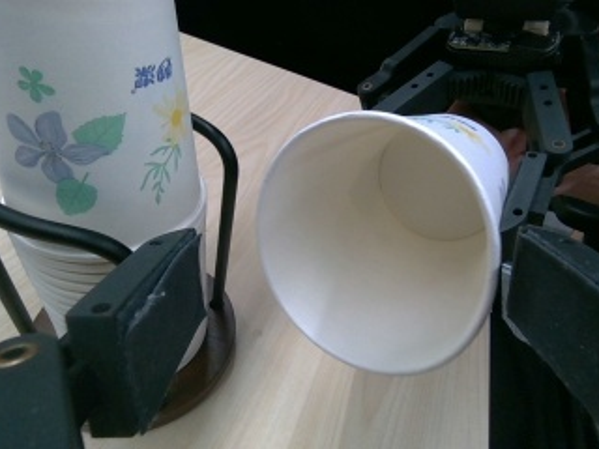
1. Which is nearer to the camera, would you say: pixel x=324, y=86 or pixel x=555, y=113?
pixel x=555, y=113
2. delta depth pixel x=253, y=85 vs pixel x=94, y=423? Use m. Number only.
0.444
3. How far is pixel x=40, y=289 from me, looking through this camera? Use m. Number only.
0.160
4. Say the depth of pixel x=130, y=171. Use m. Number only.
0.127
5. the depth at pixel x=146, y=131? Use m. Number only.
0.124
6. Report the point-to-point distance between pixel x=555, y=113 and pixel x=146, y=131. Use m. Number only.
0.151
